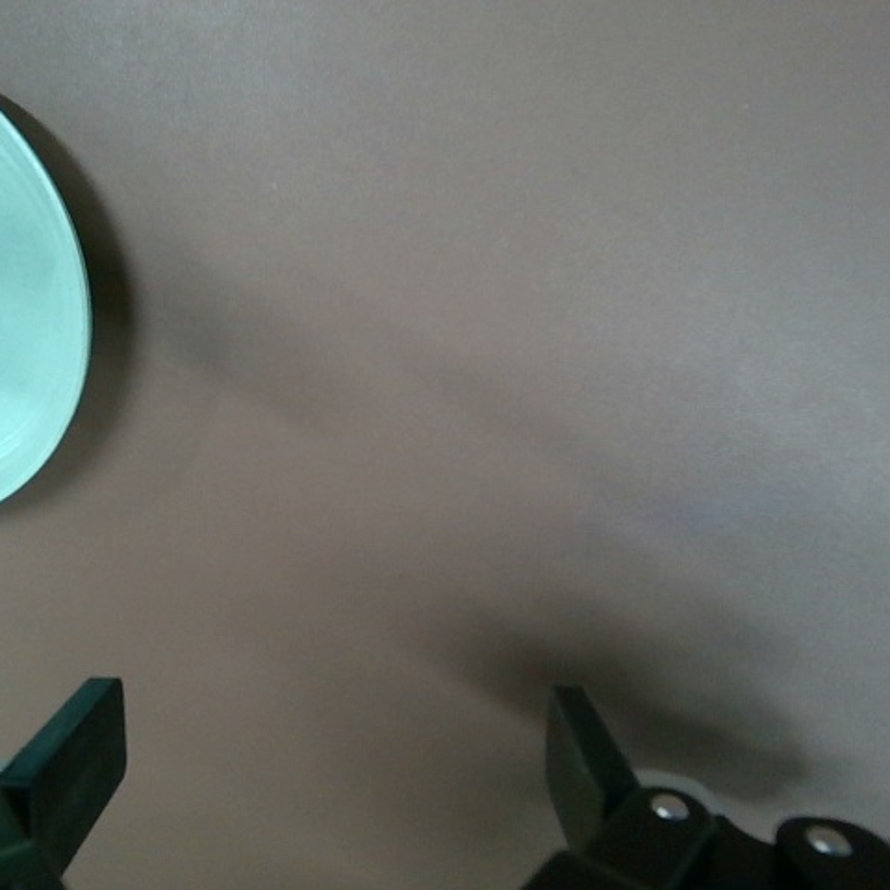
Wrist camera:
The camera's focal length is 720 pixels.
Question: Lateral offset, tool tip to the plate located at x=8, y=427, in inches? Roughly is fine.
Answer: Left: 6 in.

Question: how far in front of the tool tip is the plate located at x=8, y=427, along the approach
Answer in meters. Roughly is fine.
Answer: 0.16 m.

